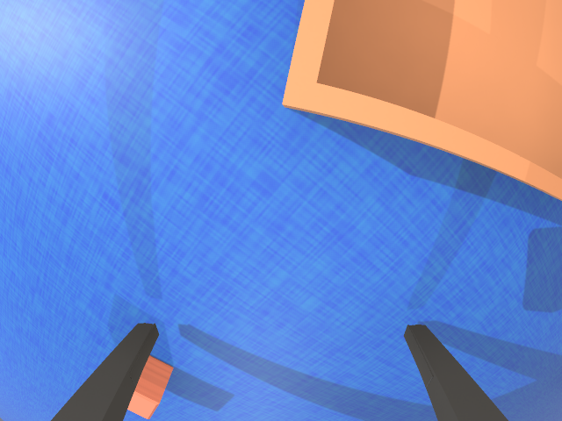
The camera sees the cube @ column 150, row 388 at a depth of 4.4 inches.
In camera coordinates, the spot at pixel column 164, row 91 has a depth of 3.4 inches.
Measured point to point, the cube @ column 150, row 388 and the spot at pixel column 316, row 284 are 3.9 inches apart.
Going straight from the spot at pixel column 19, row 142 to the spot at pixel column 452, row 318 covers 9.0 inches.
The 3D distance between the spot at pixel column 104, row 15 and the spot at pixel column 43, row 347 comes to 8.8 inches.
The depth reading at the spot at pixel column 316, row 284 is 4.3 inches.
